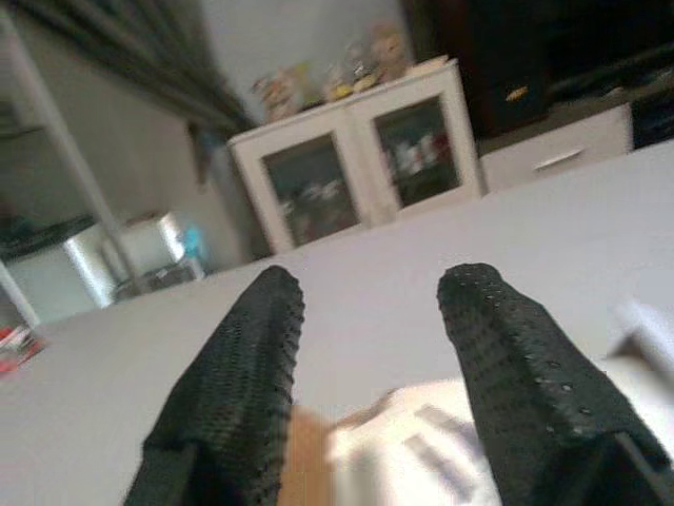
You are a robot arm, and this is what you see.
The 3D distance between the spot at [347, 106] and the white cabinet seen at [358, 170] comes to 17 cm.
The scene depth at the white cabinet seen at [358, 170] is 119 cm.
Between the spot at [347, 106] and the spot at [390, 409], the one more in the foreground is the spot at [390, 409].
In camera coordinates, the spot at [477, 409] has a depth of 8 cm.
The range from the camera to the spot at [354, 413] is 26 cm.
The camera sees the spot at [515, 319] at a depth of 7 cm.
In camera coordinates, the spot at [278, 258] has a depth of 61 cm.
The range from the camera to the spot at [365, 143] is 117 cm.
